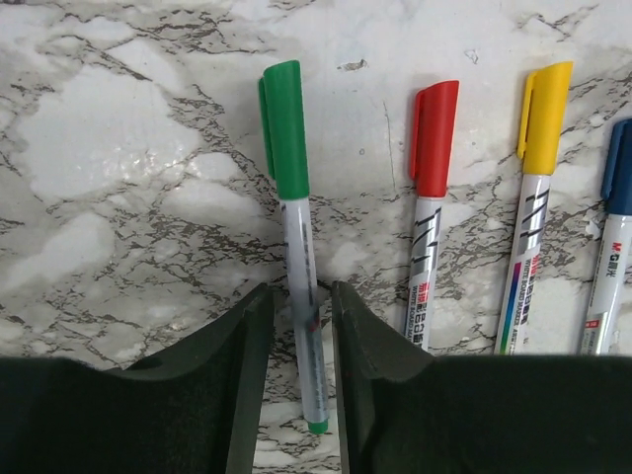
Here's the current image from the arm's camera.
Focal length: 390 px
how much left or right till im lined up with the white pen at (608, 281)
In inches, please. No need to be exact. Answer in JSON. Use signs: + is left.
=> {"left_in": -5}
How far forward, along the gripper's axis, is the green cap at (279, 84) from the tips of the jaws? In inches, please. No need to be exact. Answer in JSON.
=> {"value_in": 1}
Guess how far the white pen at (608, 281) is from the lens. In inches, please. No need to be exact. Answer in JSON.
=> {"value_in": 7}
